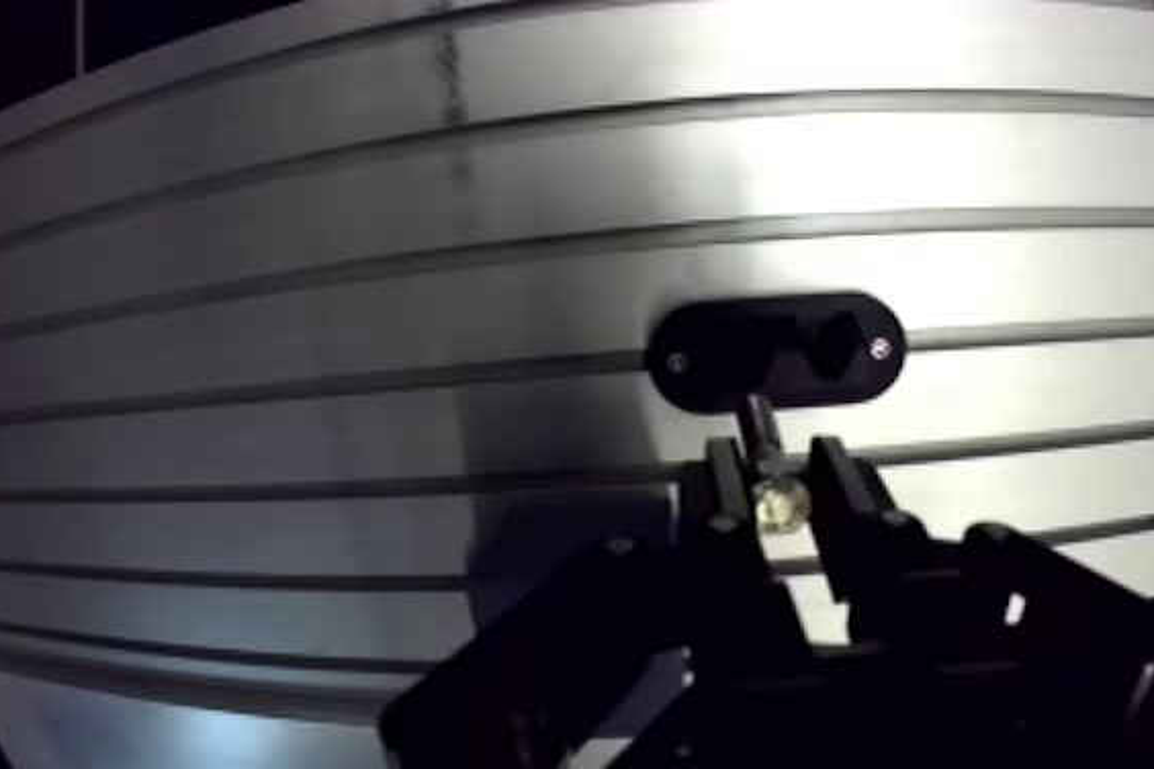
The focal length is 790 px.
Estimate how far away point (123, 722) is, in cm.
39.3
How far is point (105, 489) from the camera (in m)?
0.364
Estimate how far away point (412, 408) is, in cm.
33.4
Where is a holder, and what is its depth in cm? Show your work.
Pixel: (776, 352)
Edge pixels: (643, 362), (908, 342)
Span in the image = sqrt((908 - 643)^2 + (362 - 342)^2) = 266 px
True span ≈ 10.7 cm
Distance from the camera = focal length * true span / span in the image = 790 * 10.7 / 266 = 31.8 cm
